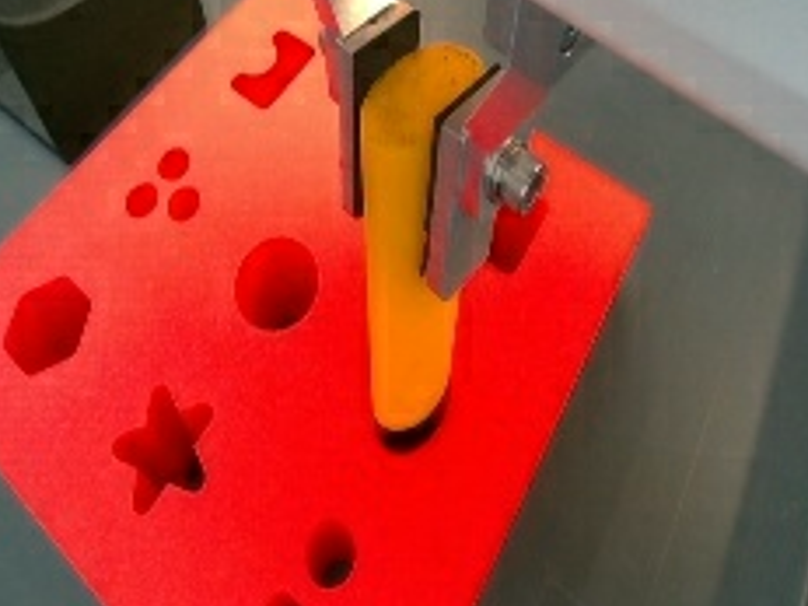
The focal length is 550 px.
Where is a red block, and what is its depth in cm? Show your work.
Position in the image: (190, 425)
Edge pixels: (18, 231), (508, 523)
Size in pixels = √((508 - 18)² + (523 - 231)²) = 570 px
Actual size ≈ 22.8 cm
Depth = focal length × actual size / size in pixels = 550 × 22.8 / 570 = 22.0 cm
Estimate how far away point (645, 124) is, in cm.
32.7
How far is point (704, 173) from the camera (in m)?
0.312
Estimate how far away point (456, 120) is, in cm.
11.1
